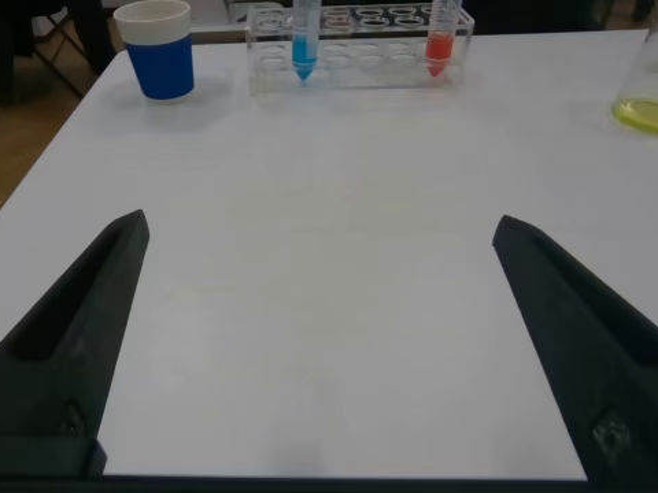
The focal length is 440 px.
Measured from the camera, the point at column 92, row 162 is 39.2 cm away.
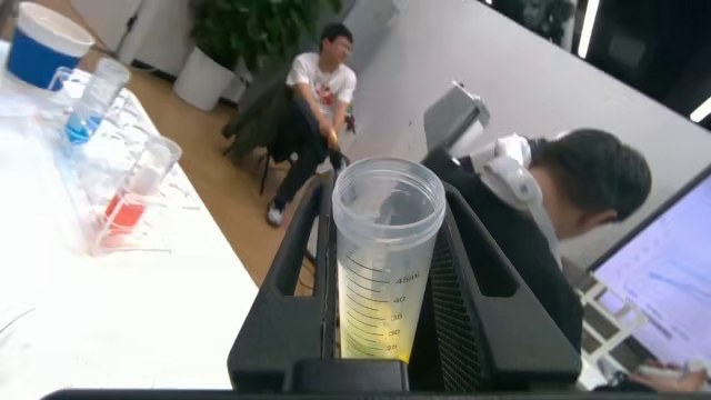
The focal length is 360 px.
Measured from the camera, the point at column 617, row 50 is 314.1 cm away.
